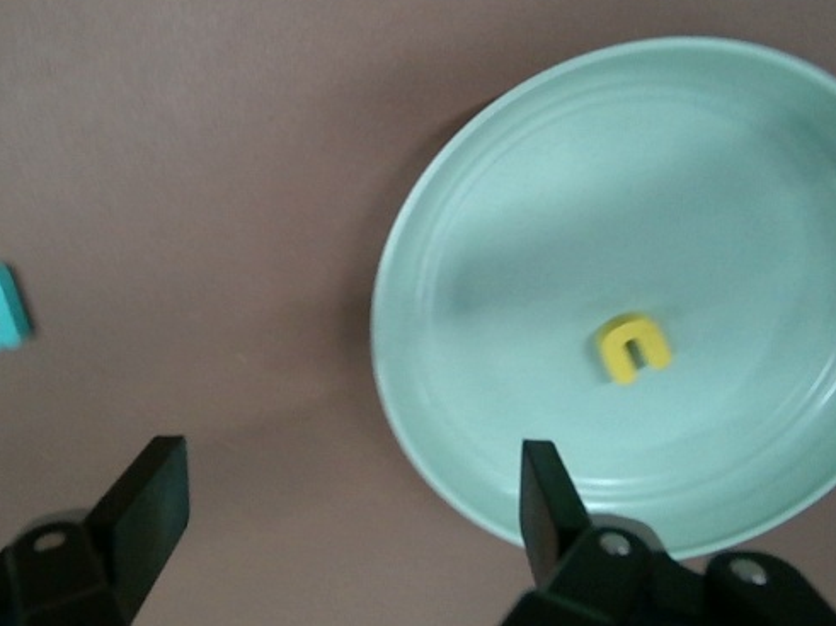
(1) Looking through the wrist camera, do I go up or down to face the green plate @ (671, 254) head-on?
Solution: up
(2) Along the line the hand is pointing, how far ahead of the fingertips does the green plate @ (671, 254) lie (centimetres)? Roughly is fine. Don't use digits.
Solution: nine centimetres
(3) Which side of the fingers is the green plate @ (671, 254) on, and how far over (centimetres)? Roughly is fine. Don't use digits.
Solution: eleven centimetres to the right
